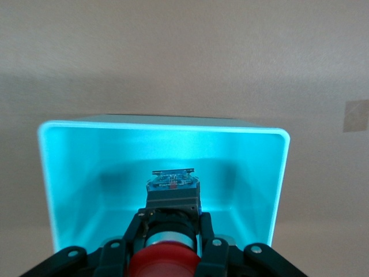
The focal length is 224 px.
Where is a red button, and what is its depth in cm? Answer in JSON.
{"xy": [164, 261], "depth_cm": 9.7}
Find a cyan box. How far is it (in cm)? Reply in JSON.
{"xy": [63, 173], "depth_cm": 14.2}
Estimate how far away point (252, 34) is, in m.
0.184
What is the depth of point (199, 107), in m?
0.197
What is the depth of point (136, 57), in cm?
18.3
